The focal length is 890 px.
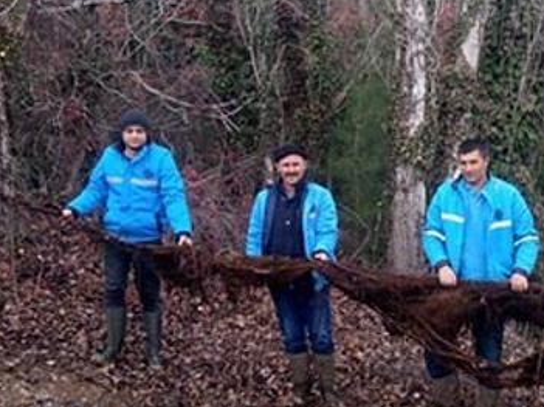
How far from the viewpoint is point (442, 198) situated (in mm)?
5696

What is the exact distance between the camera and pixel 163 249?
6161 mm

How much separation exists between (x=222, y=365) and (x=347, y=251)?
6.89 meters

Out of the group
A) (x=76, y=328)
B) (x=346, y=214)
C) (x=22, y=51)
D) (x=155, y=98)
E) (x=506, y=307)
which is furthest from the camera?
(x=346, y=214)

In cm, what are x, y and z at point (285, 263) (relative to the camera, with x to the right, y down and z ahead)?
(9, 39, 575)

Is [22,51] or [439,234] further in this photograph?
[22,51]

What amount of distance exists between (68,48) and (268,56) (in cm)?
386

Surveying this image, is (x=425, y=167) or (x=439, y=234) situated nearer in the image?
(x=439, y=234)

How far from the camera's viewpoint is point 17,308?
7828 millimetres

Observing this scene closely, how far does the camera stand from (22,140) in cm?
995

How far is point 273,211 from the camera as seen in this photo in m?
6.01

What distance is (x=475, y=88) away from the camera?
1222 centimetres

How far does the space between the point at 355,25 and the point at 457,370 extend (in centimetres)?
1108

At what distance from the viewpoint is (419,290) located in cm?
561

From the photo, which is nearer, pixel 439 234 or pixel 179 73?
pixel 439 234

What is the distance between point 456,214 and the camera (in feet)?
18.6

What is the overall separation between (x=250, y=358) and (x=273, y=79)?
7.06 meters

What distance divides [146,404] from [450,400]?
207 cm

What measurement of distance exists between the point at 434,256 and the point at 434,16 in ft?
22.8

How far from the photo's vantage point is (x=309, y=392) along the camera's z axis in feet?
20.8

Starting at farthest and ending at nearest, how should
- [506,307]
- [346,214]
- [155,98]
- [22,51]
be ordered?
[346,214], [155,98], [22,51], [506,307]

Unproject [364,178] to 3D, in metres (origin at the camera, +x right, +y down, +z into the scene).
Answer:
(1.50, -0.40, 14.34)

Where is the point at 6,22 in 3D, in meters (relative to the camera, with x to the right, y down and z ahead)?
(-2.45, -1.69, 8.59)
